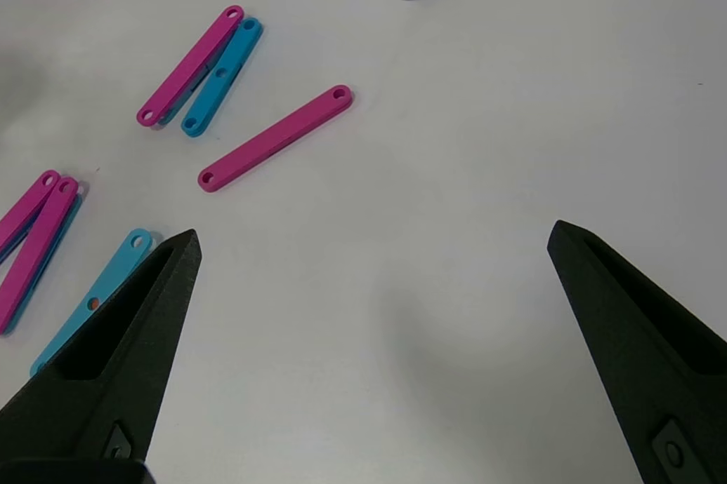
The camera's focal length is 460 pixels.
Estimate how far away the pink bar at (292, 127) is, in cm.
33.1
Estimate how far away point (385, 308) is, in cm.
27.0
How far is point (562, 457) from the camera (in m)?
0.222
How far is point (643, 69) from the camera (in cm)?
29.4
